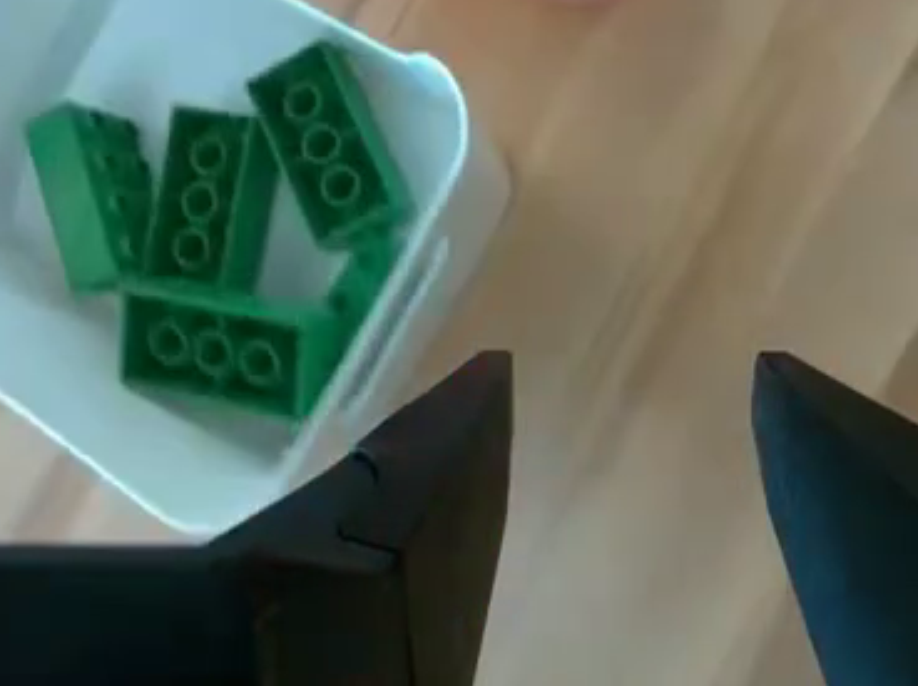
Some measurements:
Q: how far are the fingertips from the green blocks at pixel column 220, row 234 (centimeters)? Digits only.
21

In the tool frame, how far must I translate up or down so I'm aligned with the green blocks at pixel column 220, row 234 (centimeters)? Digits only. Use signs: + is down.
3

